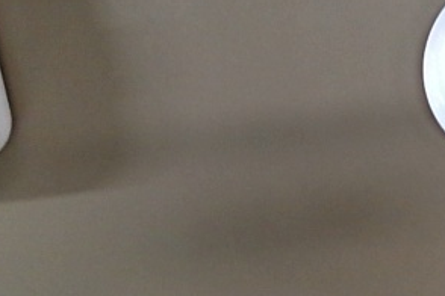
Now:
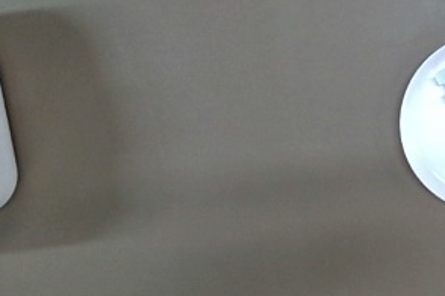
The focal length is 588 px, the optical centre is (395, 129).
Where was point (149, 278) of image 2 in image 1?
[154, 230]
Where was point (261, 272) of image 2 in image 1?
[272, 226]
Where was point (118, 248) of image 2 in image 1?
[121, 198]
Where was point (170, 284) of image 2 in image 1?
[176, 237]
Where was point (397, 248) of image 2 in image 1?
[418, 202]
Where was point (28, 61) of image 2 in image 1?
out of view
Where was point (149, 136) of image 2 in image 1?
[150, 79]
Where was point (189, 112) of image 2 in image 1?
[194, 53]
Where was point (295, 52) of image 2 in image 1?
out of view
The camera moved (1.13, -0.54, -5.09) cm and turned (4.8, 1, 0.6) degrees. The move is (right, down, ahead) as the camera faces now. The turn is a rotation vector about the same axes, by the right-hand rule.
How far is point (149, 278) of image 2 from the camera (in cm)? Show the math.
Same point in image 1: (154, 230)
Lens distortion: small
Without the rotation = (154, 230) rotated by (-4.8, -1, -0.6) degrees = (139, 285)
Disparity in x = 139 - 149 = -10 px
Pixels from centre = 139 - 395 = -256 px
Depth = (focal length · move right - pixels from centre · move ahead) / disparity = (588 · 1.13 - (-256) · (-5.09)) / (-10) = (664.44 - 1303.04) / (-10) = -638.6 / (-10) = 63.9 cm
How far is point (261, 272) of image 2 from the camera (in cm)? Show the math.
Same point in image 1: (272, 226)
Lens distortion: small
Without the rotation = (272, 226) rotated by (-4.8, -1, -0.6) degrees = (260, 279)
Disparity in y = 279 - 272 = 7 px, too small to triangulate
Depth by eye ≈ 63.6 cm
